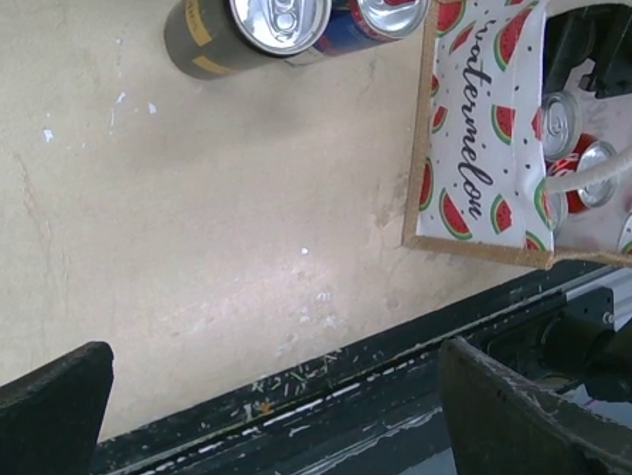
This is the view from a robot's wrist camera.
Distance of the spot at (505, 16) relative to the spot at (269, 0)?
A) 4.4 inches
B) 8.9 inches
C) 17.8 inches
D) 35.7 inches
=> B)
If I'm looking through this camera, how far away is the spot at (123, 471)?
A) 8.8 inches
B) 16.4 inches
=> B)
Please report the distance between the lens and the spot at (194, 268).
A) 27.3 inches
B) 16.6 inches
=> B)
